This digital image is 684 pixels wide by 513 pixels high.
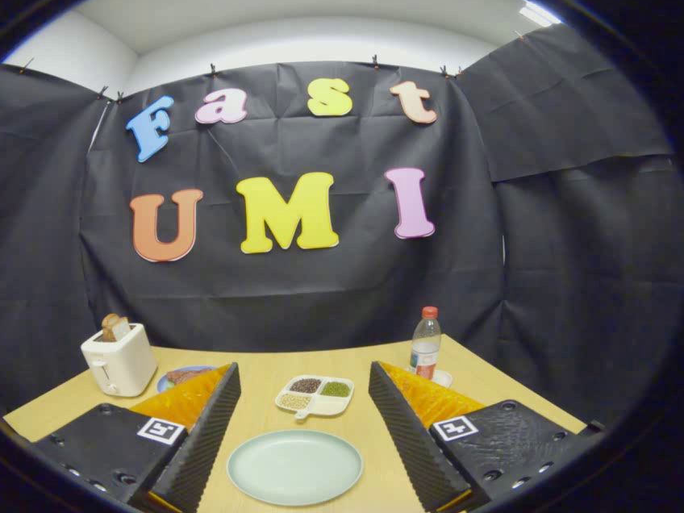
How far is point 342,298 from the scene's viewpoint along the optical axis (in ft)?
3.13

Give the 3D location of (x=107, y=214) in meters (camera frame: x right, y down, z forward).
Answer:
(-0.971, -0.207, 0.740)

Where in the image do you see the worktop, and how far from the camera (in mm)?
(264, 369), 650 mm

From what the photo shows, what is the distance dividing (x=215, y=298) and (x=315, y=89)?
42.99 inches

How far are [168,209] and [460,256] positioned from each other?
1201 millimetres

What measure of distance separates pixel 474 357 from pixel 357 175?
33.26 inches

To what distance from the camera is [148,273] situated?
0.80m

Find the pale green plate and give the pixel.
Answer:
(294, 467)

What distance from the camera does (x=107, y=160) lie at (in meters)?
0.72

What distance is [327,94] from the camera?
932 millimetres

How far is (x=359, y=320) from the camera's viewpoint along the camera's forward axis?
3.156 ft

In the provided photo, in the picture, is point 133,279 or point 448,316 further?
point 448,316

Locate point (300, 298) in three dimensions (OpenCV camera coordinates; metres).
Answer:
(-0.149, 0.177, 0.927)

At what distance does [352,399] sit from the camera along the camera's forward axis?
500mm

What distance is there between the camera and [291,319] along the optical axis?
0.92 m

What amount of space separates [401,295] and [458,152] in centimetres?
78.9

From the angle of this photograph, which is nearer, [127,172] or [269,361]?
[269,361]

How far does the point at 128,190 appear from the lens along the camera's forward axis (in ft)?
2.54

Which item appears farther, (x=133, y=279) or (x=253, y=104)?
(x=253, y=104)
